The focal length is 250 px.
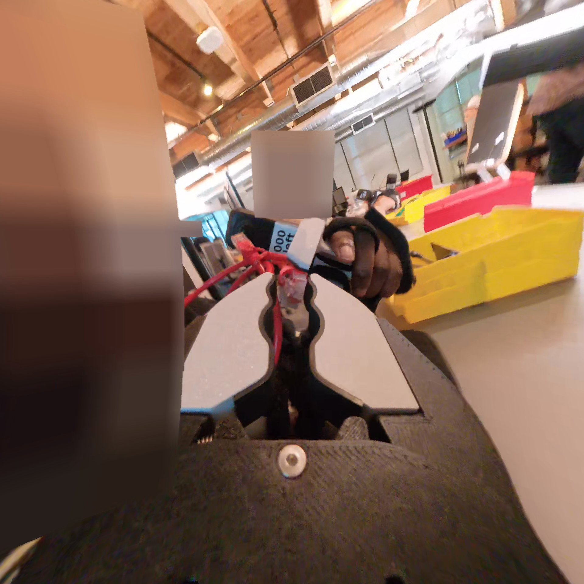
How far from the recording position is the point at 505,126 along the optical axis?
2.833 feet

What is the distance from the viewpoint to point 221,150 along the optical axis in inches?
177.34

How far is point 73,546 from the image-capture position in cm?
4.0

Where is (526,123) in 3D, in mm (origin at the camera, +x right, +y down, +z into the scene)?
(3057, -2192, 3196)

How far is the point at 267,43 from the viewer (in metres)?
3.555

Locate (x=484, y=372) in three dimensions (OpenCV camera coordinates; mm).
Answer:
(238, 100, 303)

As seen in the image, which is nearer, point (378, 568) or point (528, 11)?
point (378, 568)

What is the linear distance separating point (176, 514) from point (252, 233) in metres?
0.241

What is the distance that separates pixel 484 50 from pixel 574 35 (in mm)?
169

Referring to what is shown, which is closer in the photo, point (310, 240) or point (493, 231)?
point (310, 240)

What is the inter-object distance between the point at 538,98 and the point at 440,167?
4175 mm

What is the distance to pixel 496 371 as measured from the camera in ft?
0.976

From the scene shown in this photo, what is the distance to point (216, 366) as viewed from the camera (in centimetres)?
7.5

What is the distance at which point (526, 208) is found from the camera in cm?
45.7

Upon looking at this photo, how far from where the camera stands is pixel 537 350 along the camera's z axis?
0.301 m

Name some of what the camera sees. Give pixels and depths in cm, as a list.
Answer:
- grey table (505, 363): 30.3 cm

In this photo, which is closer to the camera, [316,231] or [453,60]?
[316,231]

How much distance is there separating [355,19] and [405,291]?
5.568 metres
